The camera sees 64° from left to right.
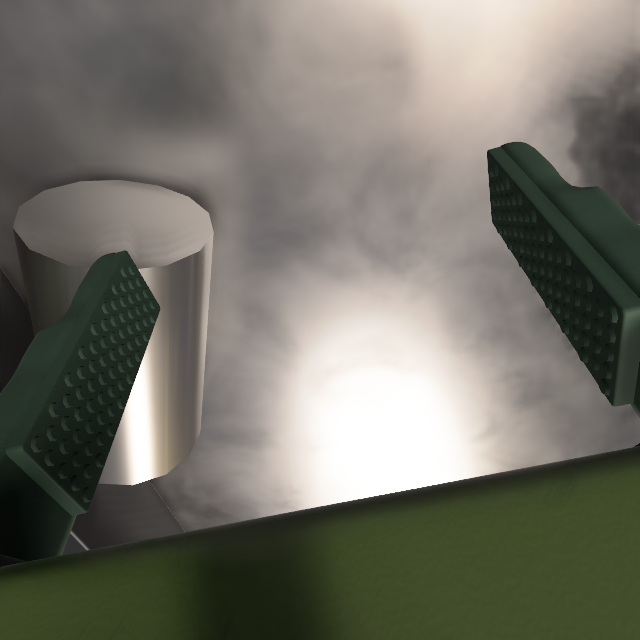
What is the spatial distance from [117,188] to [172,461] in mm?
128

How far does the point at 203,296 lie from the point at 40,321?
0.060 meters

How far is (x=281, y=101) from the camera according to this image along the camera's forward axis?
0.657 feet

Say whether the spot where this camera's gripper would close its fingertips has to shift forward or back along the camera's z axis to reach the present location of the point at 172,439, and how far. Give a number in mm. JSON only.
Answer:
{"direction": "forward", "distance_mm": 91}

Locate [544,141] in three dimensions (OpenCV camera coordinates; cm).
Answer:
(9.4, -7.4, 21.2)

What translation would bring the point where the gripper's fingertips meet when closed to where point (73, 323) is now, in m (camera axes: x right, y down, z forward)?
(-0.054, 0.025, -0.026)

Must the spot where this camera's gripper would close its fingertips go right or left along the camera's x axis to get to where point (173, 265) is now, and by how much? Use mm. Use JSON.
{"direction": "left", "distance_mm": 48}

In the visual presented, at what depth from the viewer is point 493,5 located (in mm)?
182

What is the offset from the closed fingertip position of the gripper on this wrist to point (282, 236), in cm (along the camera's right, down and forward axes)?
(-1.4, -1.5, 9.3)

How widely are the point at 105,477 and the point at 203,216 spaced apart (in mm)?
128

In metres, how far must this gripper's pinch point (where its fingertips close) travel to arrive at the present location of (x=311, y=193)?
0.086

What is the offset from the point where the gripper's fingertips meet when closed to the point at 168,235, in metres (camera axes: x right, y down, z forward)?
(-0.053, -0.008, 0.045)

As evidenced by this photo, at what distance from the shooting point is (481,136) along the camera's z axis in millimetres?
210

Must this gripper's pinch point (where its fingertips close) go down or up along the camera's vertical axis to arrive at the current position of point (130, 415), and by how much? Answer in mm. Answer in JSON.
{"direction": "down", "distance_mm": 63}

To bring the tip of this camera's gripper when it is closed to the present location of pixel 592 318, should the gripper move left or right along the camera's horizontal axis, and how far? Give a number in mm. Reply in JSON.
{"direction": "right", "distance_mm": 50}

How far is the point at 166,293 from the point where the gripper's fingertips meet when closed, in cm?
6.5

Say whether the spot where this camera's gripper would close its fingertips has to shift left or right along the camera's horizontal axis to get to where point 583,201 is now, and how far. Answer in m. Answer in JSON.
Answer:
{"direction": "right", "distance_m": 0.054}

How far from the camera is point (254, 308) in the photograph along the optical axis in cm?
26.2

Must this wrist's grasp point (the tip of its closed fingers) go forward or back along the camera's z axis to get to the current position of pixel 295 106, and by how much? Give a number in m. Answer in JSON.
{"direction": "forward", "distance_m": 0.057}

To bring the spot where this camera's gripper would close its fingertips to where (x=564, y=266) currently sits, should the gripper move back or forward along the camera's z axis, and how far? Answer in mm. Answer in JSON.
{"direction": "back", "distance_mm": 49}
